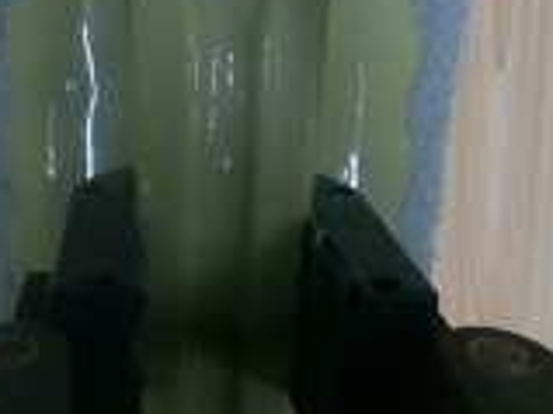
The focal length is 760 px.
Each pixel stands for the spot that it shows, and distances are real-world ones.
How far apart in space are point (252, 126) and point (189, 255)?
0.018m

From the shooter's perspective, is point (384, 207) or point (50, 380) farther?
point (384, 207)

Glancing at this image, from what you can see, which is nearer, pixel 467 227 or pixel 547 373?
pixel 547 373

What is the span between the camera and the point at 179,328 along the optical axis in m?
0.094

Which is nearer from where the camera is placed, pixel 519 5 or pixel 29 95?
pixel 29 95

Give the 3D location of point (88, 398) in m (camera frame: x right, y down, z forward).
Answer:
(-0.020, 0.020, 0.077)

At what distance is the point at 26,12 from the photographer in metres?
0.099

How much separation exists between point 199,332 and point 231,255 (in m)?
0.010

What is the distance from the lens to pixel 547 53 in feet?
0.909

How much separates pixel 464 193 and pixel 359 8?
0.174 metres

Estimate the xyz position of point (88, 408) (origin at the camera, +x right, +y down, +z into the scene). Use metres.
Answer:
(-0.020, 0.021, 0.077)

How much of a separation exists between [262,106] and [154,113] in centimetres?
1.3

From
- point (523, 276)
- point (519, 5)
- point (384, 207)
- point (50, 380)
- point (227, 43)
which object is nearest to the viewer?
point (50, 380)

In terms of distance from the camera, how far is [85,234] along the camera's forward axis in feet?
0.277

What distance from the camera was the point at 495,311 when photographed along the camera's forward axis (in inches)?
11.40

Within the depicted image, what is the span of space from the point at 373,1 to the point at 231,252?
0.133 ft

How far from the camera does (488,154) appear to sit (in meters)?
0.272

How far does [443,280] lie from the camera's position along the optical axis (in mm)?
273

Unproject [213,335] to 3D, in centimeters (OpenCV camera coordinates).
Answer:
(-0.8, 1.6, 9.5)

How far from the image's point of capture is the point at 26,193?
4.34 inches

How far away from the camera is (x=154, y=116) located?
0.300 ft

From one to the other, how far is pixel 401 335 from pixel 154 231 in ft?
0.104

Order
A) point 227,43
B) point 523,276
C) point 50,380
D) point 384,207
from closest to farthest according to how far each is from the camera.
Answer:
point 50,380
point 227,43
point 384,207
point 523,276
